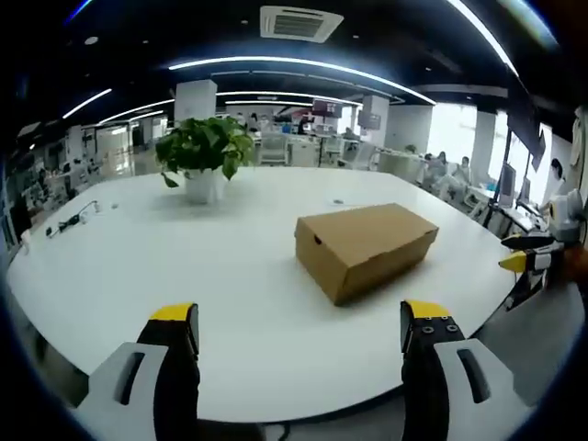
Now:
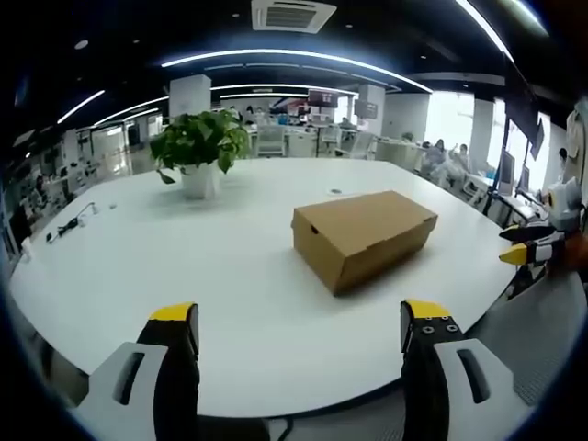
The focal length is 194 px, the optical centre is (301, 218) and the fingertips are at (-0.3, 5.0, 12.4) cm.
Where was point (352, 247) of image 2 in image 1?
[355, 258]
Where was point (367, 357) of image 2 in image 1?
[366, 366]
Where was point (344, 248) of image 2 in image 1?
[346, 259]
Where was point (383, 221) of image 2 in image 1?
[385, 233]
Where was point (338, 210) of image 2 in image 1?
[341, 221]
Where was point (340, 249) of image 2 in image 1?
[343, 259]
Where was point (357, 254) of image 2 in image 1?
[360, 264]
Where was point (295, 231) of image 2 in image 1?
[298, 241]
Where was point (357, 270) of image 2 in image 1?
[359, 281]
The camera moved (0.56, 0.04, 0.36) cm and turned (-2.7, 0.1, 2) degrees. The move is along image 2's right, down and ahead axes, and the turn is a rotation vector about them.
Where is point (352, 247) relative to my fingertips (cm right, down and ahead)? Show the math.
Same point in image 1: (355, 258)
Lens distortion: small
With the camera's turn undone = (355, 258) rotated by (2.7, -0.1, -2) degrees = (355, 247)
Shift in x = 355 - 352 = 3 px, too small to triangulate
Depth by eye ≈ 26.4 cm
Right of the camera ≈ 7.2 cm
Down from the camera ≈ 4.1 cm
From the fingertips = (right, down, depth) - fingertips = (7.2, 4.1, 26.4) - (-0.3, 5.0, 12.4) = (7.5, -0.9, 14.0) cm
Between the fingers? no
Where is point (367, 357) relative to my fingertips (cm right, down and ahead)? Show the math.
Same point in image 1: (366, 366)
Lens distortion: too large to triangulate
Depth by eye ≈ 19.7 cm
Right of the camera ≈ 8.7 cm
Down from the camera ≈ 18.4 cm
From the fingertips = (right, down, depth) - fingertips = (8.7, 18.4, 19.7) - (-0.3, 5.0, 12.4) = (9.0, 13.4, 7.3) cm
Between the fingers? no
